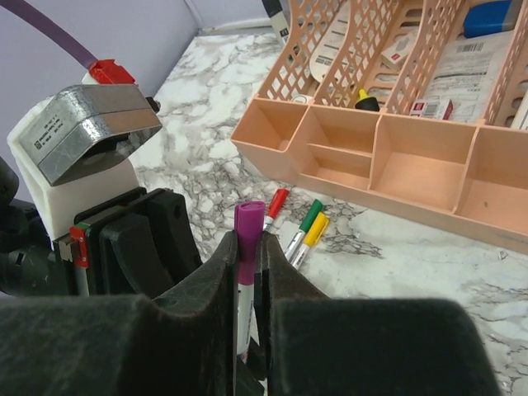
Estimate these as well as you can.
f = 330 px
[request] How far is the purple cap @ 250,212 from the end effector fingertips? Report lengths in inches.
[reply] 0.7 inches away.
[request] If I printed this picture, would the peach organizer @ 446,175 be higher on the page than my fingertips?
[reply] Yes.
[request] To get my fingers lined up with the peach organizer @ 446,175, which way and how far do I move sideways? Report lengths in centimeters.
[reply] That's 18.5 centimeters right.
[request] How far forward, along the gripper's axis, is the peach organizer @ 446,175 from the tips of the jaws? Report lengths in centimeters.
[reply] Looks like 13.4 centimeters.
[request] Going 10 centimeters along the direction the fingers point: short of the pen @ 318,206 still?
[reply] Yes
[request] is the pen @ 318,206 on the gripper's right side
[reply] Yes
